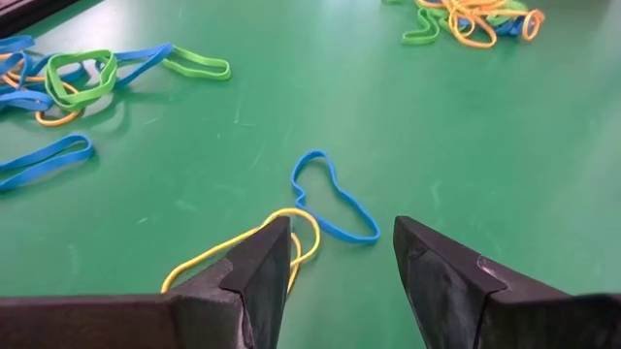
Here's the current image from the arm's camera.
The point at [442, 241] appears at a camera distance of 8.3 centimeters.
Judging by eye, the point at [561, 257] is 16.8 centimeters from the camera.
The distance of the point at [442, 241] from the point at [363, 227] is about 9.6 centimeters.
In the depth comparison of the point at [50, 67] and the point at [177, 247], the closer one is the point at [177, 247].
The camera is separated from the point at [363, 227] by 17.8 centimeters.
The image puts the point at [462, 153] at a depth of 21.4 centimeters.
